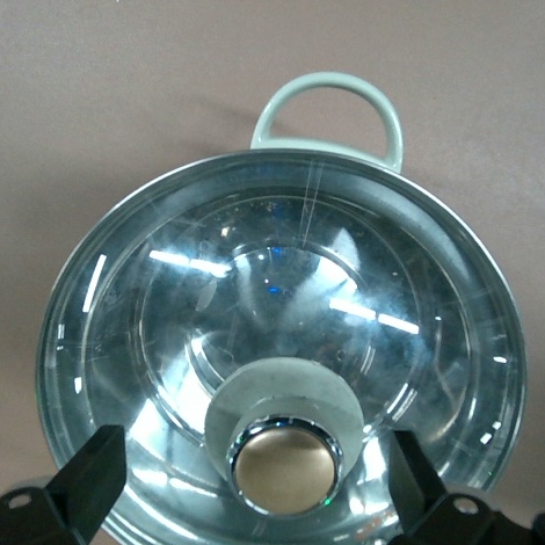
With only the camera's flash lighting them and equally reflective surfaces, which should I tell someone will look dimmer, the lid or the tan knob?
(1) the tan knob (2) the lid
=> (2)
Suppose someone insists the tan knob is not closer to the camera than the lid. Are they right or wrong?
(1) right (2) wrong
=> (2)
